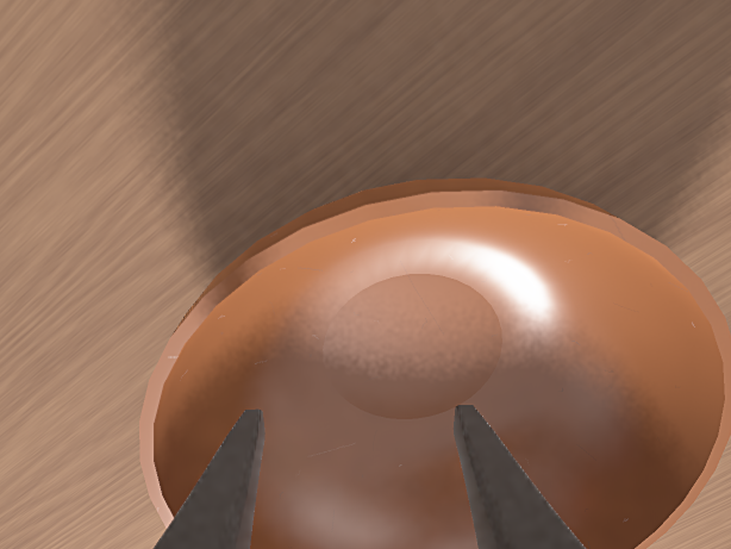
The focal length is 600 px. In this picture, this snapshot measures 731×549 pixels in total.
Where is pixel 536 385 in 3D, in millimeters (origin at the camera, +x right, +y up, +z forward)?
(52, -34, 183)

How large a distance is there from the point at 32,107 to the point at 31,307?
5.7 cm

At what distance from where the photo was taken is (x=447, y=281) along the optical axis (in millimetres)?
166

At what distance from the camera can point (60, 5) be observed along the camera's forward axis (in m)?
0.129

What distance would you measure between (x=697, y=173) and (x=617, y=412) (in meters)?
0.068

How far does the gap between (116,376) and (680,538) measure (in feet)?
0.725

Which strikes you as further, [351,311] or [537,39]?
[351,311]

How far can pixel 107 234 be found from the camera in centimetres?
15.6

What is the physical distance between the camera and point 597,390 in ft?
0.565

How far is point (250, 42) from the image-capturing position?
0.446 feet

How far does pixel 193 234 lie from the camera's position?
0.517 ft

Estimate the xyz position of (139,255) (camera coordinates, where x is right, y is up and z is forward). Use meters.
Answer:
(-0.061, 0.005, 0.159)

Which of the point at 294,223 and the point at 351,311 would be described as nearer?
the point at 294,223

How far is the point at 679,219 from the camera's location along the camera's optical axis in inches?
6.56

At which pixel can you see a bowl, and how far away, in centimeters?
(423, 342), 17.6 centimeters

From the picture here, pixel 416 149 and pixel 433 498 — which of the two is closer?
pixel 416 149

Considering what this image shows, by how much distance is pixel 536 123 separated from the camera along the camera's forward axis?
15.0 cm

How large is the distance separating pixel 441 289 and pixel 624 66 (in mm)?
71
